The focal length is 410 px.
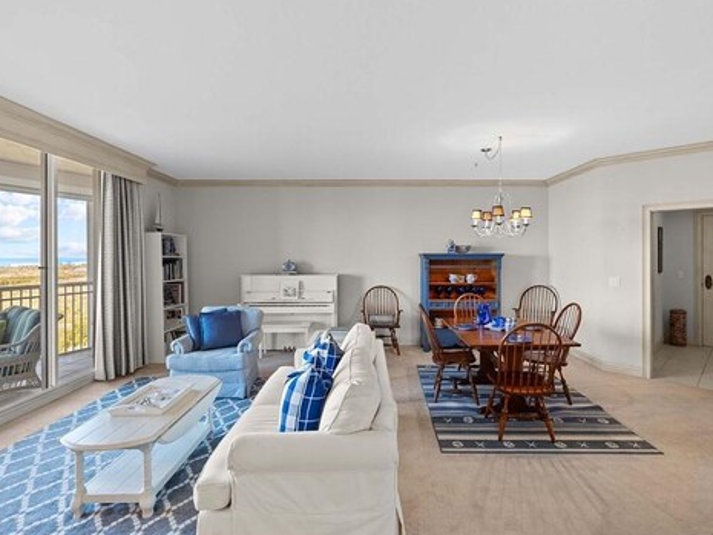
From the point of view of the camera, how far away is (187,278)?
6289 millimetres

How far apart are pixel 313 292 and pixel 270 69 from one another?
12.8ft

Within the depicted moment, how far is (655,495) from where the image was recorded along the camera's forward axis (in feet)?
7.83

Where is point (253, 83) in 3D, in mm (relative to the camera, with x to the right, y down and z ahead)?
(-704, -1272, 2817)

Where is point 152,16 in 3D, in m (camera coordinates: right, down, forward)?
(-1.02, -1.26, 2.05)

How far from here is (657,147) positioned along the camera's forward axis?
432cm

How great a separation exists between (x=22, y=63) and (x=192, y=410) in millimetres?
2440

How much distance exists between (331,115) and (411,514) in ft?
9.60

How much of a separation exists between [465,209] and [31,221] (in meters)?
5.33

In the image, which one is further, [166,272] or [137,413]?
[166,272]

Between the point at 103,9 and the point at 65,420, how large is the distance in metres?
3.30

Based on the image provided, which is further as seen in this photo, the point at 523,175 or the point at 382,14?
the point at 523,175

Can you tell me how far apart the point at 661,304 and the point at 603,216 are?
102 inches

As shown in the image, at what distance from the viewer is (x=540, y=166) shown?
5213 mm

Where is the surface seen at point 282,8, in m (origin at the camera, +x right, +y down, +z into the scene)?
(-0.35, -1.25, 1.96)

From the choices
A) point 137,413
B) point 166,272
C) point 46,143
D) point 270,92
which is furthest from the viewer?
point 166,272

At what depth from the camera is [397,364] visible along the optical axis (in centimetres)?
531

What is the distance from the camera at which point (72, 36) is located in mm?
2252

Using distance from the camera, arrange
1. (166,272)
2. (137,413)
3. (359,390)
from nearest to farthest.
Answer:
(359,390) < (137,413) < (166,272)

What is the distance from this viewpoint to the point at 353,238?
20.8 feet

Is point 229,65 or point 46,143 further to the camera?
point 46,143

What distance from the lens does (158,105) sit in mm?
3261

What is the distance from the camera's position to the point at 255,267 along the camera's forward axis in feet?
21.0
